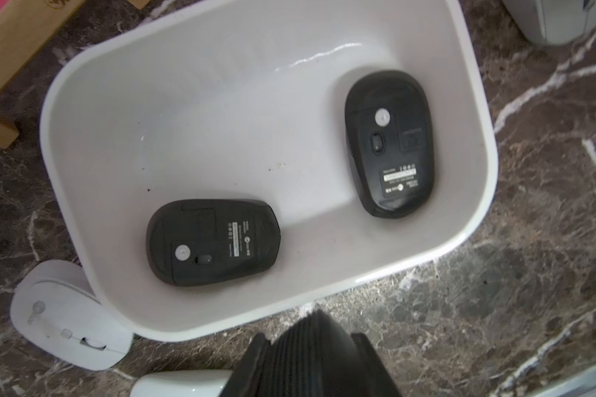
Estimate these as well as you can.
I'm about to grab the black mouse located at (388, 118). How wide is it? 57mm
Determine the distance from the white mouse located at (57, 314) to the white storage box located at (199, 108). 181mm
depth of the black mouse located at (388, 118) 167mm
